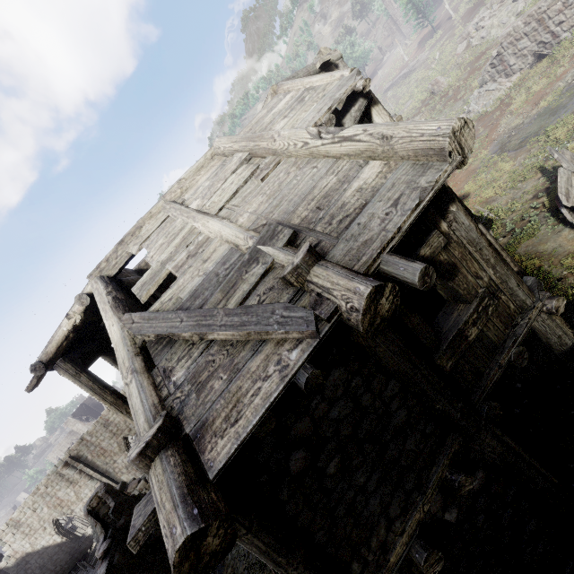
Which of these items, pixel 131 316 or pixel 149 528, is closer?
pixel 149 528

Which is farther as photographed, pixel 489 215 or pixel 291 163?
pixel 489 215

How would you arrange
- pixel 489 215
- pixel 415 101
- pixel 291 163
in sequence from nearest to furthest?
pixel 291 163 → pixel 489 215 → pixel 415 101

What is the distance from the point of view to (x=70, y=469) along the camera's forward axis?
936 inches

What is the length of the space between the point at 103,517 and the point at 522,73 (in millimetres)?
31181

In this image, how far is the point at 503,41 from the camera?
16.3 metres

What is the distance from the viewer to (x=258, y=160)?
6.14m

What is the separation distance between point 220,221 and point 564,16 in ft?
68.9

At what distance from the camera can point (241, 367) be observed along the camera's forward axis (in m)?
3.13

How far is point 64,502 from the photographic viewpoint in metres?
24.3

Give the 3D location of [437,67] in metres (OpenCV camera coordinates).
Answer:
(17.04, -24.88, 32.56)

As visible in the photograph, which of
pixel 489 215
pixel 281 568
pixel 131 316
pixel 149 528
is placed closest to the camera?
pixel 149 528

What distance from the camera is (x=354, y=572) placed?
3.54 metres

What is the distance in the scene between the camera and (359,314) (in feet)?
8.79

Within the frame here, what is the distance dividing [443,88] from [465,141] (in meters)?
29.6

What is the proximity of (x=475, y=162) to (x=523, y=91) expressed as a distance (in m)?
4.89

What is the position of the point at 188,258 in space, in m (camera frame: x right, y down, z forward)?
(-1.80, -0.52, 5.25)

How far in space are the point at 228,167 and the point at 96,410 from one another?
64474 millimetres

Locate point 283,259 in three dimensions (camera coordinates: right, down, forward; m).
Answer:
(-0.04, -0.35, 3.63)

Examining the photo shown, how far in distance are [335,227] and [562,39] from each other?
20589mm

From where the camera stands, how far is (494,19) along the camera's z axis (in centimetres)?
2256

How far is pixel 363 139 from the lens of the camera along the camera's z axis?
3.99m

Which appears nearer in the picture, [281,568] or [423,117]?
[281,568]
